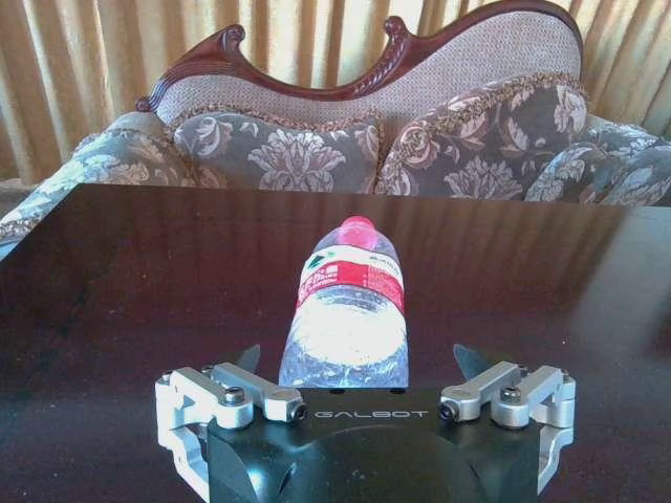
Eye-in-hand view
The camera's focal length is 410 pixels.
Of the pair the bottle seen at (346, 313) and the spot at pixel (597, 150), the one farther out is the spot at pixel (597, 150).
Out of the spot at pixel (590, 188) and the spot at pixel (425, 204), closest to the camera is the spot at pixel (425, 204).
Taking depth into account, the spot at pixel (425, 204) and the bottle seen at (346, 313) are 30 centimeters apart.
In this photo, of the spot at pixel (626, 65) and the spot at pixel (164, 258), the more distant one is the spot at pixel (626, 65).
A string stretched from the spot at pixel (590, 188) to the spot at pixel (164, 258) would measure 124 centimeters.
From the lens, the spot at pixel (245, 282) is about 33 centimeters away.
